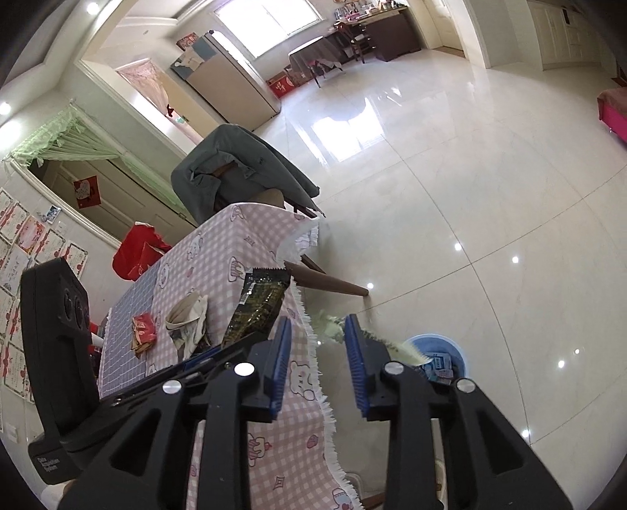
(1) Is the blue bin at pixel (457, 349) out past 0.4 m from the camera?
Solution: yes
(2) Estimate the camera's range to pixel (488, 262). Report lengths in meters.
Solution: About 0.807 m.
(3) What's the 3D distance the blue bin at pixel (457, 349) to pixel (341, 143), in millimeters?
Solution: It comes to 1741 mm.
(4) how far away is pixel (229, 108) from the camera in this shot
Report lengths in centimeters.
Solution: About 291.9 cm.
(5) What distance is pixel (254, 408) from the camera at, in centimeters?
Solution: It's roughly 6.9 cm from the lens.
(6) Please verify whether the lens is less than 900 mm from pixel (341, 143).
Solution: no
